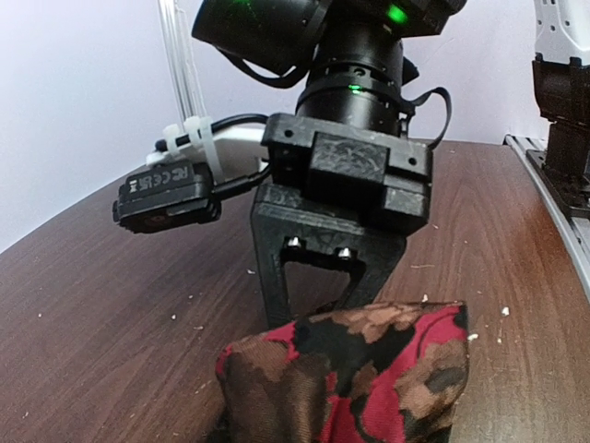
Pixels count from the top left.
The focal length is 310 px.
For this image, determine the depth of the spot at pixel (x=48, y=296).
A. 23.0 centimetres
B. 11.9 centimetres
A. 23.0 centimetres
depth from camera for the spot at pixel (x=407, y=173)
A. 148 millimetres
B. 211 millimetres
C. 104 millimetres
C. 104 millimetres
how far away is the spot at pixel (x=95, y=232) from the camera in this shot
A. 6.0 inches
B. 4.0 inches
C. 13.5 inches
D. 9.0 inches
C. 13.5 inches
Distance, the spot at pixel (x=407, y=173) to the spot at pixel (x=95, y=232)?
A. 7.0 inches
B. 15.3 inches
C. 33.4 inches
B. 15.3 inches
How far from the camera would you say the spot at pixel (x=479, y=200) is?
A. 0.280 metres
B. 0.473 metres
A. 0.280 metres
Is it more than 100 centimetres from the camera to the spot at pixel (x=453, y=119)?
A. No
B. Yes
A. No
